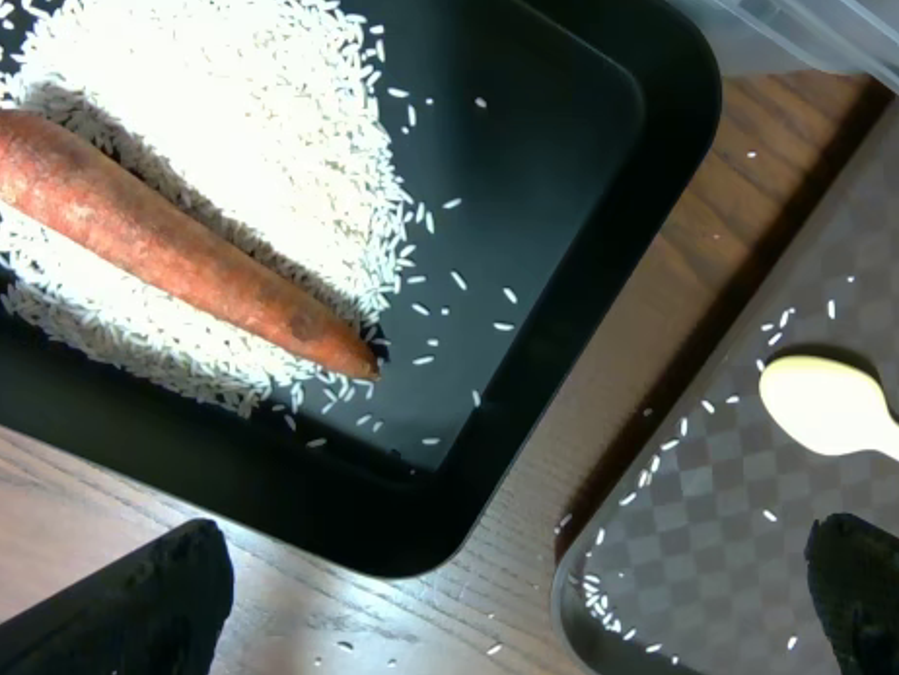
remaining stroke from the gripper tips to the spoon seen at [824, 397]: 5 in
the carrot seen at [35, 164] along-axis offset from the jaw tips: 4 in
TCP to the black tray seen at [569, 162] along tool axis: 5 in
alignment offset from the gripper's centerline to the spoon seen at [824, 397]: 5 in right, 2 in down
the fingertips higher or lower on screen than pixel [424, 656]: Higher
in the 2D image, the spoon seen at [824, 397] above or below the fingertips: Above
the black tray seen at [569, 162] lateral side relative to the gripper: Right
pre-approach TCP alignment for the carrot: 5 in left, 1 in up
